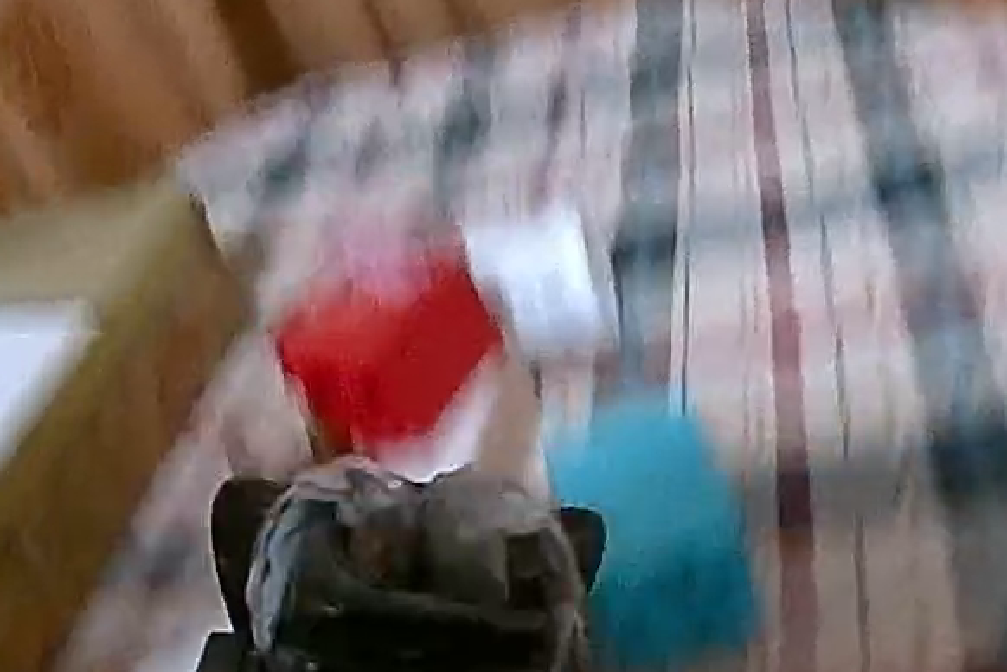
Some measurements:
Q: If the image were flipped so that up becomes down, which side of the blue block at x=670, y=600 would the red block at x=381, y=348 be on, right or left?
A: left
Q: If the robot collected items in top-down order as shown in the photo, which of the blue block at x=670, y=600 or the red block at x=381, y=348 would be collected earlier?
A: the red block
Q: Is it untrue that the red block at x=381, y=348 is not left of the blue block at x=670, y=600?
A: yes
